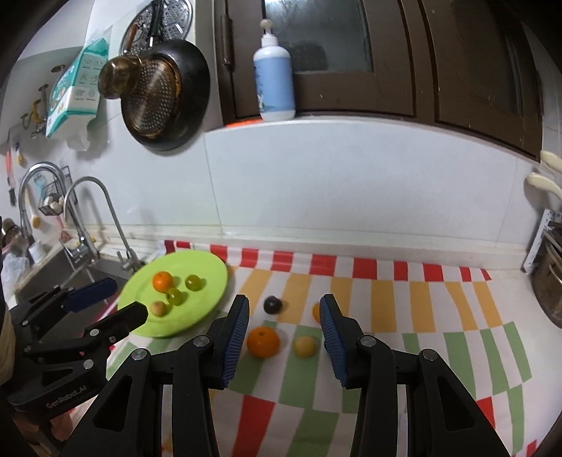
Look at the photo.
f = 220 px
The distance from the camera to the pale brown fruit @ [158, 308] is 28.3 cm.
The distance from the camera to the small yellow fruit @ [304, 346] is 23.0 cm.
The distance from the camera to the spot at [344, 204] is 34.3 cm.
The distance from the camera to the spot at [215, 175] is 36.5 cm.
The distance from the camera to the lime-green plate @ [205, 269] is 38.4 cm.
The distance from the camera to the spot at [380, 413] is 4.2 cm.
